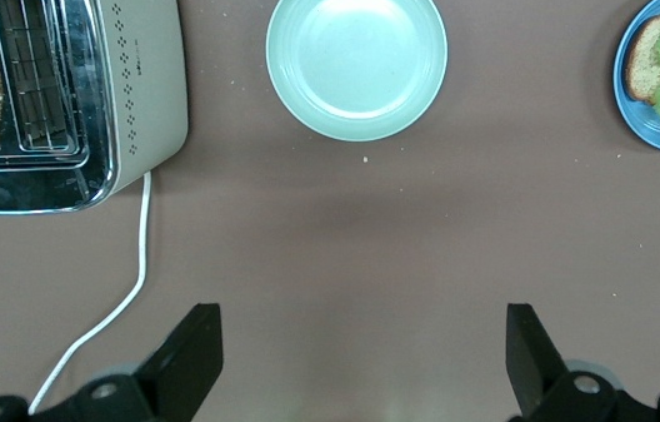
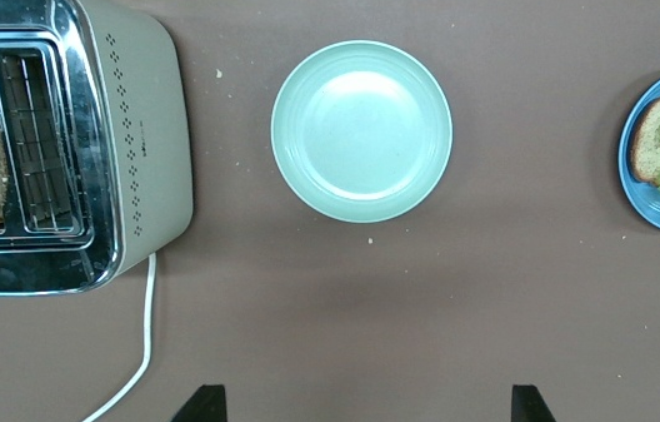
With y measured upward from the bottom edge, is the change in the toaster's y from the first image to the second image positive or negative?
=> negative
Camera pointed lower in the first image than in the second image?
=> yes
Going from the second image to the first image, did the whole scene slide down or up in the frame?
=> up
